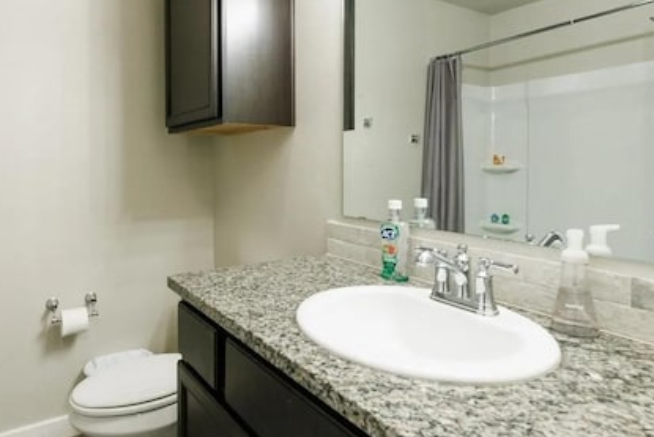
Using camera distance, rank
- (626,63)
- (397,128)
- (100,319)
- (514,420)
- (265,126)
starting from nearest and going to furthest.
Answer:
(514,420), (626,63), (397,128), (265,126), (100,319)

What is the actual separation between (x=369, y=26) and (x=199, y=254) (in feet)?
4.84

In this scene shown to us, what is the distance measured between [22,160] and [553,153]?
1.93 meters

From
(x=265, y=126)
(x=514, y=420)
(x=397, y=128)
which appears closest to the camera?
(x=514, y=420)

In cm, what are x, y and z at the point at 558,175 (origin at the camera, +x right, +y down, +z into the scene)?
(49, -10, 98)

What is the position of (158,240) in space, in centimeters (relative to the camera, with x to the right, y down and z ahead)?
(-85, 10, 214)

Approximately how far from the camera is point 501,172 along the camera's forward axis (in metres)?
1.09

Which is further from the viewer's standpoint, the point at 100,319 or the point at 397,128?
the point at 100,319

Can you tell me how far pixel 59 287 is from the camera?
6.17 ft

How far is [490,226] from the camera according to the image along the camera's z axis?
1115 mm

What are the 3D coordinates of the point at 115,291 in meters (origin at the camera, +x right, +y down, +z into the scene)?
(-1.01, 0.34, 2.03)

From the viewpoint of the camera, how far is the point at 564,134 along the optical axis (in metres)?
0.97

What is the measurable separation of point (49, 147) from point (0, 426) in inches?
46.6

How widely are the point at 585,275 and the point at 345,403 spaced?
0.54 m

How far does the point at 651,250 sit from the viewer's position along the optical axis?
33.3 inches

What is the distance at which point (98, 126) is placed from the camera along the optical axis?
1896 millimetres

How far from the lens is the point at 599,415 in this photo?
0.60 m

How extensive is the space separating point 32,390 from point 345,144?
67.5 inches

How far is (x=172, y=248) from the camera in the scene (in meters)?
2.20

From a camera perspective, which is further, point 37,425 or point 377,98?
point 37,425

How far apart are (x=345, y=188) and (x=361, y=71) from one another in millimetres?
389

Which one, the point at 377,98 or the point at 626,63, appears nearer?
the point at 626,63

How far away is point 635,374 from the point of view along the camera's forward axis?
725 mm
